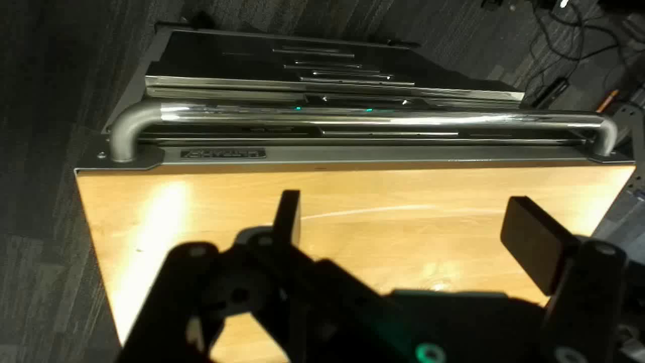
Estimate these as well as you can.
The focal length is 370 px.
Give me the depth of pixel (65, 191). I need it in mm. Answer in a sentence. -> The range from the camera to pixel (65, 191) is 1149 mm.
depth of pixel (94, 87)
I need it in mm. Answer in a sentence. -> The depth of pixel (94, 87) is 1005 mm.
is pixel (71, 243) behind pixel (180, 304) depth-wise -> Yes.
